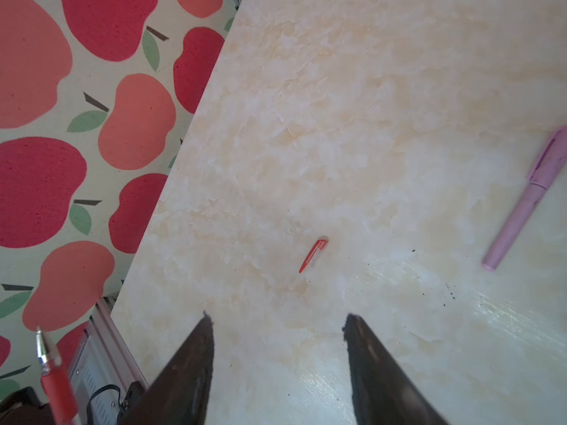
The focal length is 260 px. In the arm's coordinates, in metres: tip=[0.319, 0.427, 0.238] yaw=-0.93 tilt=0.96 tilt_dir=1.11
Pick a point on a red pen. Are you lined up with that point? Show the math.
Red pen: at (55, 380)
Going straight down, the gripper lands at: (393, 298)
Gap right in the image ≈ -0.140 m
Gap up in the image ≈ -0.032 m
Image right, in the arm's axes = (cos(yaw), sin(yaw)) = (cos(-0.93), sin(-0.93)) = (0.598, -0.802)
Image up, in the arm's axes = (-sin(yaw), cos(yaw)) = (0.802, 0.598)
Move = gap right × image right + gap up × image up = -0.140 × (0.598, -0.802) + (-0.032) × (0.802, 0.598) = (-0.109, 0.093) m
Target = tip + move = (0.319, 0.427) + (-0.109, 0.093) = (0.210, 0.520) m
Length of the move = √((-0.109)² + 0.093²) = 0.143 m
Lined up (within 0.02 m)? 0.143 ≥ 0.02, so no
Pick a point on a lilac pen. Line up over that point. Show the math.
Lilac pen: at (565, 137)
Going straight down, the gripper lands at: (393, 298)
Gap right in the image ≈ 0.159 m
Gap up in the image ≈ 0.122 m
Image right, in the arm's axes = (cos(yaw), sin(yaw)) = (cos(-0.93), sin(-0.93)) = (0.598, -0.802)
Image up, in the arm's axes = (-sin(yaw), cos(yaw)) = (0.802, 0.598)
Move = gap right × image right + gap up × image up = 0.159 × (0.598, -0.802) + 0.122 × (0.802, 0.598) = (0.193, -0.055) m
Target = tip + move = (0.319, 0.427) + (0.193, -0.055) = (0.512, 0.372) m
Length of the move = √(0.193² + (-0.055)²) = 0.201 m
Already lined up (within 0.02 m)? 0.201 ≥ 0.02, so no
